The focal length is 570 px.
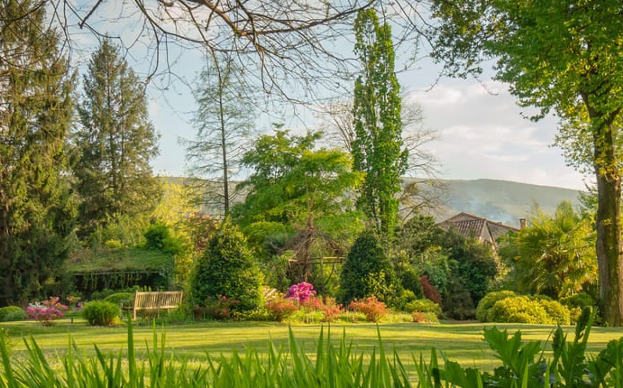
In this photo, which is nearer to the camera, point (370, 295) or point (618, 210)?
point (618, 210)

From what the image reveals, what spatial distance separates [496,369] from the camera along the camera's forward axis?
1969 mm

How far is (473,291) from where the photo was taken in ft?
68.2

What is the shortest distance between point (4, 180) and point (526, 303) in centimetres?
2030

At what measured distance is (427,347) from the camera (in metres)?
6.91

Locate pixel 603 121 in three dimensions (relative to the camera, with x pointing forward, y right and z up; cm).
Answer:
(1233, 618, 150)

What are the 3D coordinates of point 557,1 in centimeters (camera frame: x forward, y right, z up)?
(979, 408, 317)

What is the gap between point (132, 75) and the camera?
31506 mm

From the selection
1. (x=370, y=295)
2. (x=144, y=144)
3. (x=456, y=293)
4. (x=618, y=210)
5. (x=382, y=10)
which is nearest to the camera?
(x=382, y=10)

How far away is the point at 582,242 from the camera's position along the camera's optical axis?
16.8 meters

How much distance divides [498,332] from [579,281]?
1650cm

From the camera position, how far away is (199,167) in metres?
25.5

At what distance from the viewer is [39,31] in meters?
5.53

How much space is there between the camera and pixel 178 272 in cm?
2128

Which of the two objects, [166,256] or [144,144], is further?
[144,144]

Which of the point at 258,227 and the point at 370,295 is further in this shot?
the point at 258,227

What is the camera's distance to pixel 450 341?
8106 millimetres

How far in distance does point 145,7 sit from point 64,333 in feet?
26.9

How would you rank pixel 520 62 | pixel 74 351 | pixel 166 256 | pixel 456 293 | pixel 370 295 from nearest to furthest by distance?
pixel 74 351, pixel 520 62, pixel 370 295, pixel 456 293, pixel 166 256

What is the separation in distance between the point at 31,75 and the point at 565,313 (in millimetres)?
13764

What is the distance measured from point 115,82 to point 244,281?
19412 millimetres

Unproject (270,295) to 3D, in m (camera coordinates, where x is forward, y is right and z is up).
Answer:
(15.08, -1.11, -2.73)

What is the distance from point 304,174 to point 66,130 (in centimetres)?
1093
